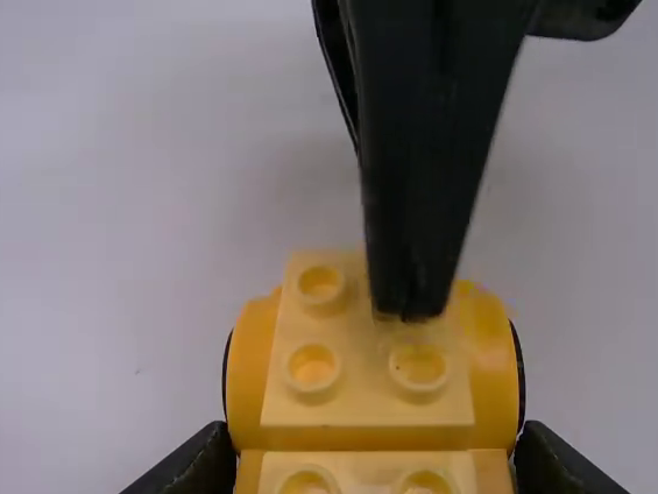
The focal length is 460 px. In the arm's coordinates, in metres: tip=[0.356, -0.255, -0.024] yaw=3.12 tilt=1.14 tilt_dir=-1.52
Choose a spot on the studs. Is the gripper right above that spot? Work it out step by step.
Studs: at (313, 368)
Spot straight below the gripper: (369, 449)
Gap right in the picture ≈ -0.005 m
Gap up in the picture ≈ 0.004 m
Picture right, in the arm's axes = (cos(yaw), sin(yaw)) = (cos(3.12), sin(3.12)) = (-1.000, 0.022)
Picture up, in the arm's axes = (-sin(yaw), cos(yaw)) = (-0.022, -1.000)
Move = gap right × picture right + gap up × picture up = -0.005 × (-1.000, 0.022) + 0.004 × (-0.022, -1.000) = (0.005, -0.004) m
Goal = tip + move = (0.356, -0.255) + (0.005, -0.004) = (0.361, -0.259) m
Length of the move = √(0.005² + (-0.004)²) = 0.006 m
Lined up (within 0.02 m)? 0.006 < 0.02, so yes
